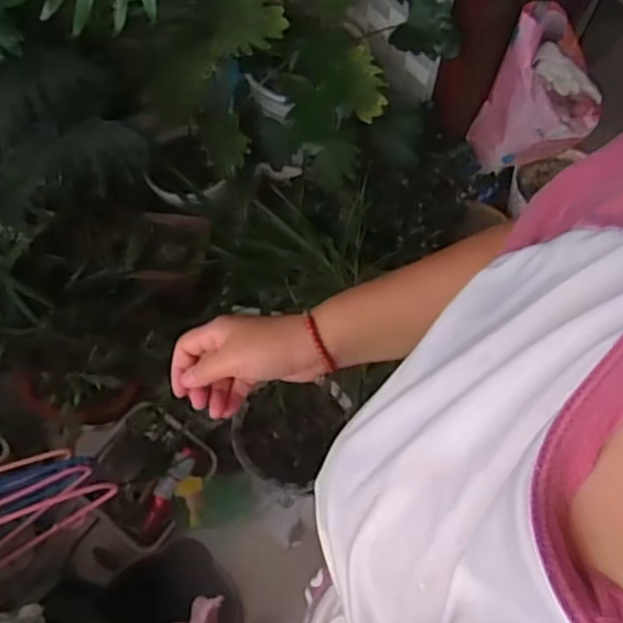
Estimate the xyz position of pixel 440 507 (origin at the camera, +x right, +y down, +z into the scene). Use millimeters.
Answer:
(58, 88, 295)

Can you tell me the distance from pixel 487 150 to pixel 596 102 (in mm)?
259

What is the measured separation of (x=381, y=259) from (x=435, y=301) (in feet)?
3.328

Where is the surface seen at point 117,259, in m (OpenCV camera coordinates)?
(-0.443, -0.118, 1.492)

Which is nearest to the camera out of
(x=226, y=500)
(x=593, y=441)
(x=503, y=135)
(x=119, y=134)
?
(x=593, y=441)

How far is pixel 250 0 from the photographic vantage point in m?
1.339

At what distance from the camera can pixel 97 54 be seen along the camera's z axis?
1.252m

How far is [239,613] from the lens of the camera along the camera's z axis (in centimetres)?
99.0

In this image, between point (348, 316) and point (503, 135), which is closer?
point (348, 316)

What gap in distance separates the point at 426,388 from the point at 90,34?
45.07 inches

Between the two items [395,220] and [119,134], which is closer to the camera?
[119,134]

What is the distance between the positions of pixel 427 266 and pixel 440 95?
3.578 ft

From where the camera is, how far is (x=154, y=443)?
1.427 meters

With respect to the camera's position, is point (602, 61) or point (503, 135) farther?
point (602, 61)

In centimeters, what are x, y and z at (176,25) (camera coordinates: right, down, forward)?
(-27.6, -58.7, 133.5)

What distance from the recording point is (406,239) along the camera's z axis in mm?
1508

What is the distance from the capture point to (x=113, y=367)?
1.311m

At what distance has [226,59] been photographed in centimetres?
135.3

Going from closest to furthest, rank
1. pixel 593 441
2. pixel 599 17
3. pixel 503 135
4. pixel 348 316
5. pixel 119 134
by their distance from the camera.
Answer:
pixel 593 441 < pixel 348 316 < pixel 119 134 < pixel 503 135 < pixel 599 17

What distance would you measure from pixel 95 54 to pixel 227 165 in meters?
0.409

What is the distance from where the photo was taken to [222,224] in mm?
1505

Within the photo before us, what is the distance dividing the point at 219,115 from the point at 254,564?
0.970 m

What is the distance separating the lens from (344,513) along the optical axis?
0.356 metres
